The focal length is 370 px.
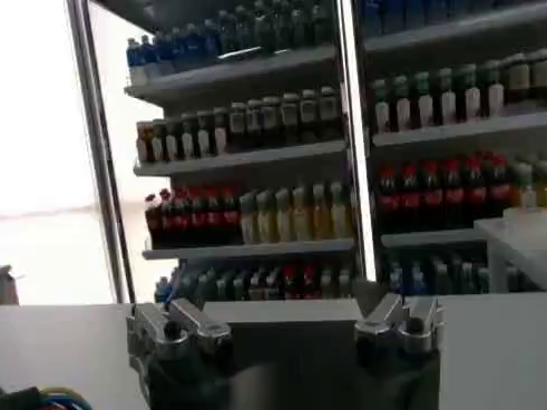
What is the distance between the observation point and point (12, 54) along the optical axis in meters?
2.444

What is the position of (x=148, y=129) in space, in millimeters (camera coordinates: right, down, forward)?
(-534, -320, 1577)

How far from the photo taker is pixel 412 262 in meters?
1.434

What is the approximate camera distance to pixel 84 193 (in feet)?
7.976

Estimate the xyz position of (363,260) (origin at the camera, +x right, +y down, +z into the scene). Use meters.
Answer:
(0.304, 0.186, 1.243)

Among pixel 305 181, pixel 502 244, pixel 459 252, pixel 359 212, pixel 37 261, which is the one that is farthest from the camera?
pixel 37 261

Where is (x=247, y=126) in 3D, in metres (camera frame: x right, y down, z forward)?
(-0.102, -0.309, 1.463)

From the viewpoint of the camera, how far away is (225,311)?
64.6 centimetres

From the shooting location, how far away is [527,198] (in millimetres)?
1203

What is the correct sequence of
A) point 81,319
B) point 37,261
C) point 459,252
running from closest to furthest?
point 81,319 < point 459,252 < point 37,261

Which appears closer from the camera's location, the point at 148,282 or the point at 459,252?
the point at 459,252

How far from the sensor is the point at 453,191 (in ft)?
4.149

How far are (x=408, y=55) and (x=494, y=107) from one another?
34.6cm

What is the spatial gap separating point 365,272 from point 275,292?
38.1 cm

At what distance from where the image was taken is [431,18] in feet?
4.230

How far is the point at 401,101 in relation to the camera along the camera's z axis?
1299 mm

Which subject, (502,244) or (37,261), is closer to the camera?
(502,244)

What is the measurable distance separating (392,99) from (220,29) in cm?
73.2

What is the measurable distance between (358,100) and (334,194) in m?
0.347

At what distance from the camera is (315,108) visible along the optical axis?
1391 millimetres

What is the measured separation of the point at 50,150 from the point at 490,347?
2.739 meters

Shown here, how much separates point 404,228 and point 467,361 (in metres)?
0.948

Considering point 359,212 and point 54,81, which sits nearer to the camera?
point 359,212
